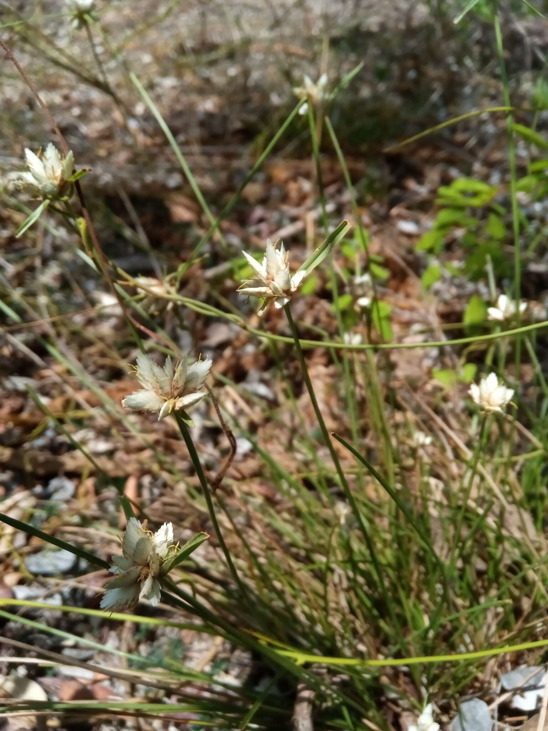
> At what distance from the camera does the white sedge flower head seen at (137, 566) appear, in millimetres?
135 millimeters
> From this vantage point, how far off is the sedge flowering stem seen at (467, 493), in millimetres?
186 millimeters
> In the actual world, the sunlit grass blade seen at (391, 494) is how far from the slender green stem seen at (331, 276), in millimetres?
93 millimeters
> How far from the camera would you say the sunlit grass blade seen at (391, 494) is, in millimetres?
157 millimeters
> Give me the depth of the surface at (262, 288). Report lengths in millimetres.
141 millimeters
